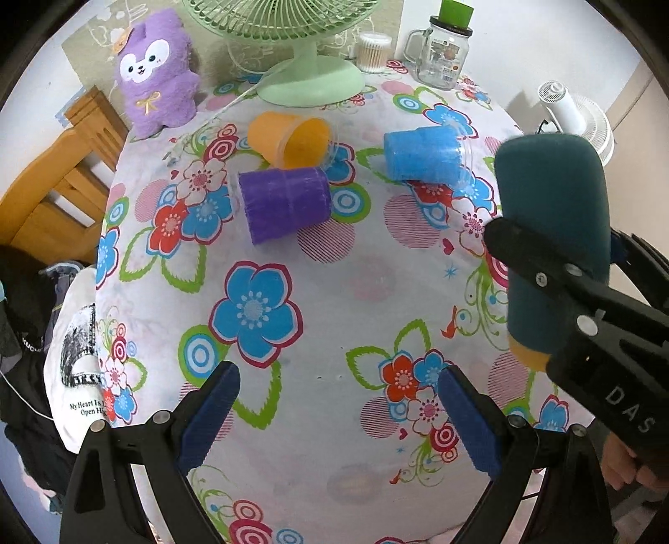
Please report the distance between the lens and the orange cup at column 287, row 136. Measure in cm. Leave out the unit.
19.5

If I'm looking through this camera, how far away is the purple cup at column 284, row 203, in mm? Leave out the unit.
190

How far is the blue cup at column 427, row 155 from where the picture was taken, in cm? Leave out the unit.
21.4

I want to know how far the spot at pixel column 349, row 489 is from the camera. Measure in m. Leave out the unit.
0.181

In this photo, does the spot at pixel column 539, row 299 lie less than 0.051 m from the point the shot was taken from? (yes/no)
no

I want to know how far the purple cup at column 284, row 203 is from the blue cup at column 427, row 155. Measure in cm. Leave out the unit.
14.6

